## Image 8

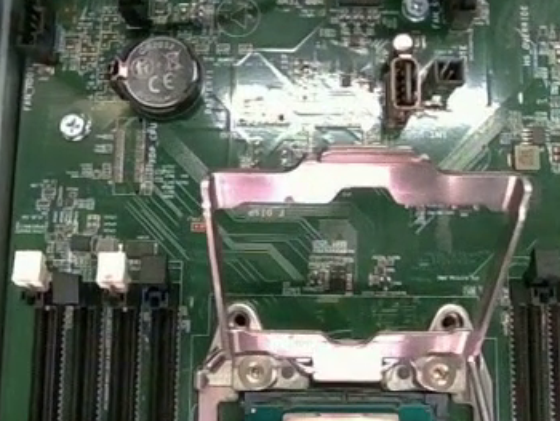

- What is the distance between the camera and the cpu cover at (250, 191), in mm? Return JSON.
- {"value_mm": 120}
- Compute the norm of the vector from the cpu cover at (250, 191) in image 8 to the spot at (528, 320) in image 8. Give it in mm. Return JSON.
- {"value_mm": 88}
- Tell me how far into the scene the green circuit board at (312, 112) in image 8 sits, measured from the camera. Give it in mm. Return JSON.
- {"value_mm": 175}
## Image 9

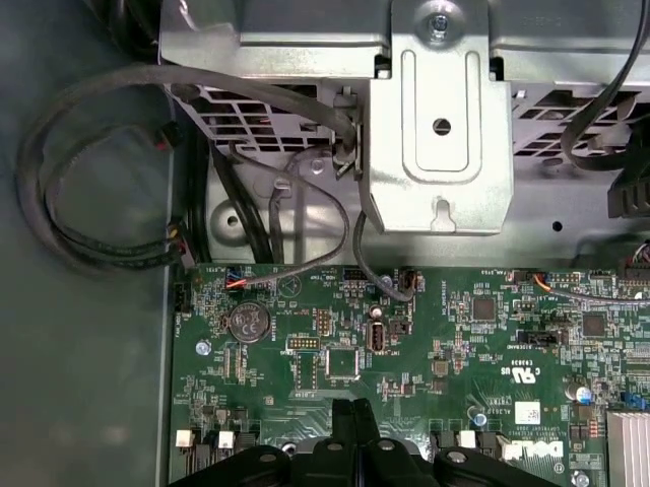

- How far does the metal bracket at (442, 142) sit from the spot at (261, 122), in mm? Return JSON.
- {"value_mm": 85}
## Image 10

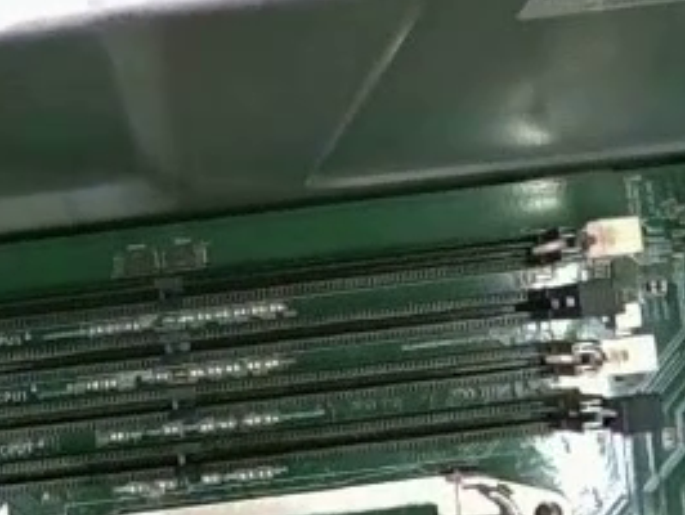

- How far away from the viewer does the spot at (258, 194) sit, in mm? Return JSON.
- {"value_mm": 184}
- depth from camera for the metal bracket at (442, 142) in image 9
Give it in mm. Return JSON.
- {"value_mm": 134}
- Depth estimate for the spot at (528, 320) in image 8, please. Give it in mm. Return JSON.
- {"value_mm": 162}
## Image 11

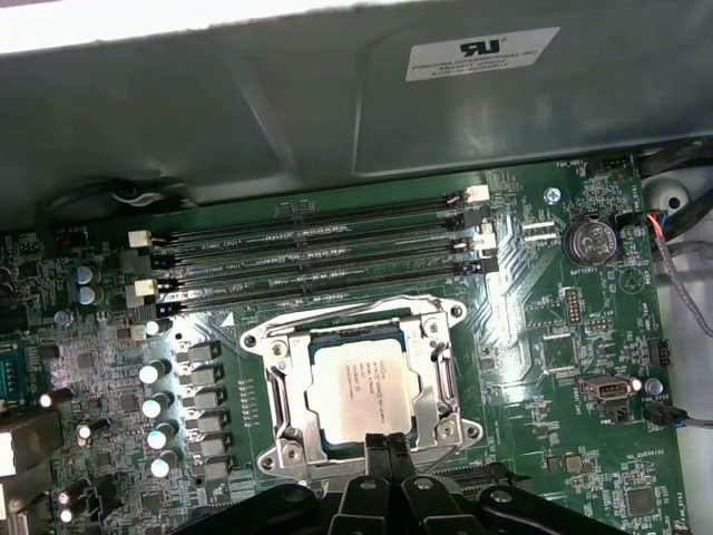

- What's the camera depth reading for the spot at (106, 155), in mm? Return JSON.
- {"value_mm": 132}
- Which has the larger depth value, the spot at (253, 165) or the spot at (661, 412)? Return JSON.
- {"value": "spot at (661, 412)"}
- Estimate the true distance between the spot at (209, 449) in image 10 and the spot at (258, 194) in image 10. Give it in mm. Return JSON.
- {"value_mm": 48}
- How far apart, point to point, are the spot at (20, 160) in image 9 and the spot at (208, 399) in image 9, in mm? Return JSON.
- {"value_mm": 146}
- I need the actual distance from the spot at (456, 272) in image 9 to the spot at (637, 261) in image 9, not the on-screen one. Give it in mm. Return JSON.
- {"value_mm": 94}
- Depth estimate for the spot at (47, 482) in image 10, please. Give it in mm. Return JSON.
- {"value_mm": 183}
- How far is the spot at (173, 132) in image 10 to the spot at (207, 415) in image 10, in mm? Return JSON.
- {"value_mm": 72}
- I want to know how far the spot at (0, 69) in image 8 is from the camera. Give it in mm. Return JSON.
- {"value_mm": 172}
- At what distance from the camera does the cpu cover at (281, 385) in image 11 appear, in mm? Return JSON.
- {"value_mm": 194}
